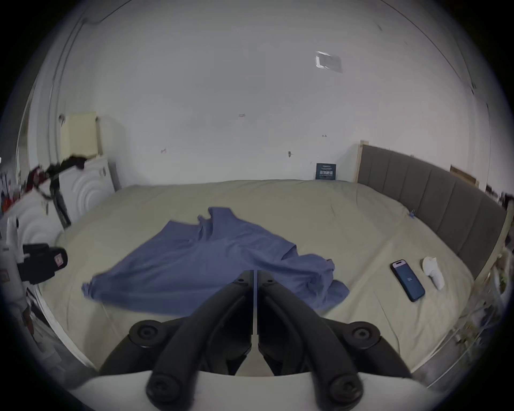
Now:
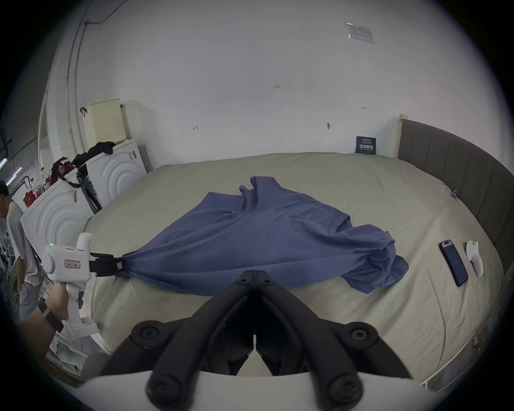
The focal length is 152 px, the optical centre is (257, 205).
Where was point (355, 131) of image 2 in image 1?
[315, 158]
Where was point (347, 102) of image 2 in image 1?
[308, 131]
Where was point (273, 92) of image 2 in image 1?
[239, 121]
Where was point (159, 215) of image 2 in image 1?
[124, 239]
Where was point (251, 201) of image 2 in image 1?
[207, 231]
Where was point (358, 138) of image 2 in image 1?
[318, 165]
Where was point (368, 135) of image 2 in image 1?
[328, 161]
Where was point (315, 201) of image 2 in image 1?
[265, 231]
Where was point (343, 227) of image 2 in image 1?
[288, 256]
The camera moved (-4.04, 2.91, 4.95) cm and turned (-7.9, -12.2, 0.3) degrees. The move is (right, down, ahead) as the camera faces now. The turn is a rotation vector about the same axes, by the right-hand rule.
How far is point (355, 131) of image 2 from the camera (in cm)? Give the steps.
In image 1: (315, 158)
Lens distortion: too large to triangulate
Depth by eye ≈ 85.9 cm
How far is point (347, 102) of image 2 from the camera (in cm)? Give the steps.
In image 1: (308, 131)
Lens distortion: too large to triangulate
Depth by eye ≈ 75.9 cm
